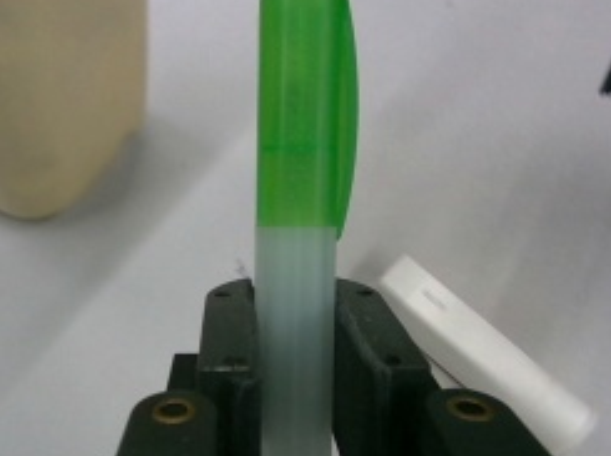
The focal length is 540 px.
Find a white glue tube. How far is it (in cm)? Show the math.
Position in the image: (470, 350)
Edge pixels: (383, 277), (580, 441)
Span in the image = sqrt((580 - 383)**2 + (441 - 277)**2) = 256 px
True span ~ 8.8 cm
Depth = focal length * true span / span in the image = 540 * 8.8 / 256 = 18.6 cm
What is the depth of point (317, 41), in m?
0.087
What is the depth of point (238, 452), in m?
0.076
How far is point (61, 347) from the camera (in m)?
0.198
